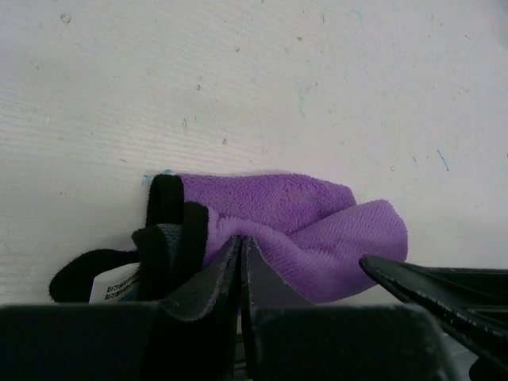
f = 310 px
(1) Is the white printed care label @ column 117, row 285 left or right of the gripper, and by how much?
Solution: left: 4.2 centimetres
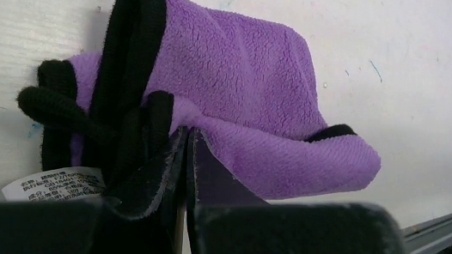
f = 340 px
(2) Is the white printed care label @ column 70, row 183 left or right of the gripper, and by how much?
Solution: left: 3.9 centimetres
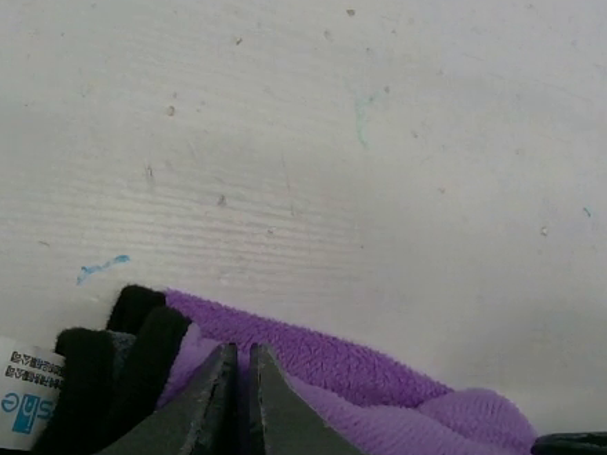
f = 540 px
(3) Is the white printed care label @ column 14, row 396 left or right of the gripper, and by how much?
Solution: left: 4.2 centimetres
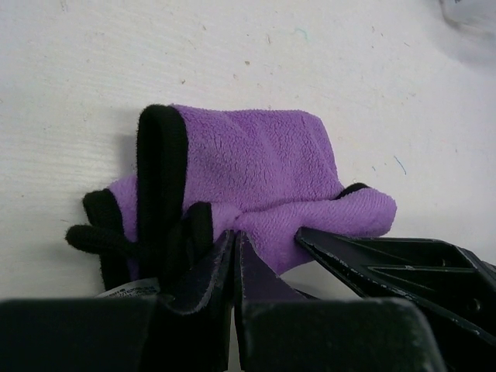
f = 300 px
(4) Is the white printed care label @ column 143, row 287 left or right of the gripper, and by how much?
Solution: left: 3.8 centimetres
